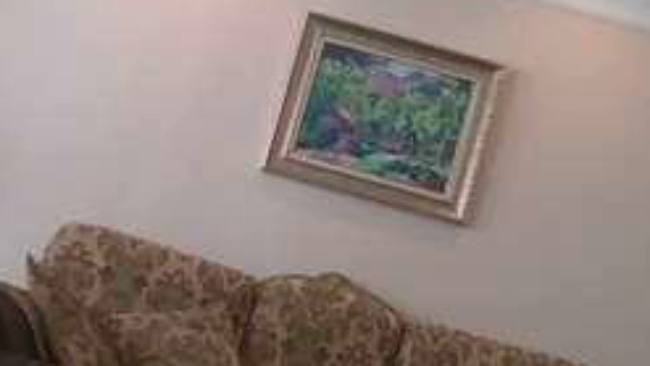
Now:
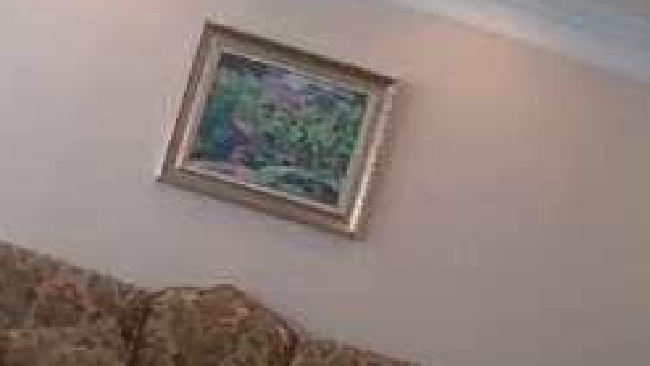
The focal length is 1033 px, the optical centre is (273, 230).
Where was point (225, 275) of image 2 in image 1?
[331, 262]
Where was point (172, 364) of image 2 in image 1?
[281, 349]
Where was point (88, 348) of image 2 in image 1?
[198, 332]
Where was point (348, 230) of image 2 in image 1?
[455, 217]
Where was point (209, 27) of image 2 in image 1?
[312, 18]
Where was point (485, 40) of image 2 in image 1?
[592, 23]
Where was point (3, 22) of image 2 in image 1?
[111, 19]
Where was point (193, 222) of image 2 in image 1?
[299, 211]
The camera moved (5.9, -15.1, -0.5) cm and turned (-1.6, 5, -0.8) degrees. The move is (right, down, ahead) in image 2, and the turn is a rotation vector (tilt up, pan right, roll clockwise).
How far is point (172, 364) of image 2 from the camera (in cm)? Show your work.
Match in image 1: (281, 349)
Lens distortion: small
With the camera's turn undone = (281, 349) rotated by (1.6, -5, 0.8) degrees = (189, 320)
Shift in y = 320 - 364 = -44 px
Pixels from centre = 320 - 230 = 90 px
Depth = (focal length × move down - pixels from centre × move ahead) / shift = (1033 × (-15.1) - 90 × (-0.5)) / (-44) = (-15598.3 - (-45)) / (-44) = -15553.3 / (-44) = 353.5 cm
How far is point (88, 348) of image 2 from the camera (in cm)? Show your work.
Match in image 1: (198, 332)
Lens distortion: small
With the camera's turn undone = (198, 332) rotated by (1.6, -5, 0.8) degrees = (106, 302)
Shift in y = 302 - 348 = -46 px
Pixels from centre = 302 - 230 = 72 px
Depth = (focal length × move down - pixels from centre × move ahead) / shift = (1033 × (-15.1) - 72 × (-0.5)) / (-46) = (-15598.3 - (-36)) / (-46) = -15562.3 / (-46) = 338.3 cm
